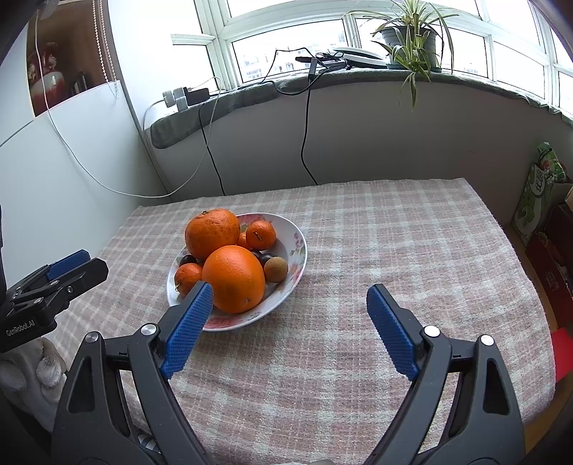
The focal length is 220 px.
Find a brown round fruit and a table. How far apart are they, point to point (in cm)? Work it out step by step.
Brown round fruit: pixel (275, 268), depth ≈ 21.7 cm
Table: pixel (411, 250), depth ≈ 23.7 cm
Gap across the image ≈ 16.3 cm
Depth gap = 23.7 − 21.7 = 2.0 cm
Total distance = √(gap across the image² + depth gap²) = √(16.3² + 2.0²) = 16.4 cm
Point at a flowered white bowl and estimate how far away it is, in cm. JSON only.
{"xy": [297, 243], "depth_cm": 25.2}
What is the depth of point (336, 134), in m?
0.436
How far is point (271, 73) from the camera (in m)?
1.029
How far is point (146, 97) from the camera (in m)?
0.514
